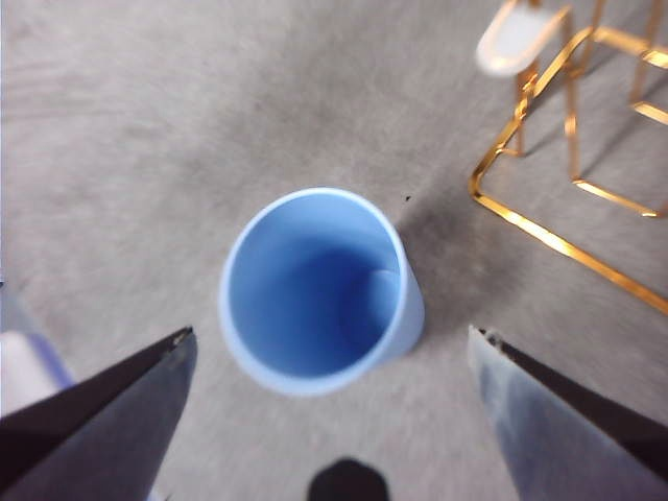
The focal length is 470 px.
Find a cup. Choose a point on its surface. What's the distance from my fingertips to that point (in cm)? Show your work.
Where the fingertips would meet: pixel (341, 339), depth ≈ 13.4 cm
Cup: pixel (320, 303), depth ≈ 27.7 cm
Ahead = object depth − fingertip depth = 27.7 − 13.4 = 14.3 cm
Right of the fingertips ≈ -1.3 cm
Down from the fingertips ≈ 0.6 cm
Distance = √(ahead² + right² + down²) = √(14.3² + (-1.3)² + 0.6²) = 14.4 cm
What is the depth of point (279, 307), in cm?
23.5
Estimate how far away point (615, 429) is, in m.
0.08
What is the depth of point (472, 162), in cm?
29.6
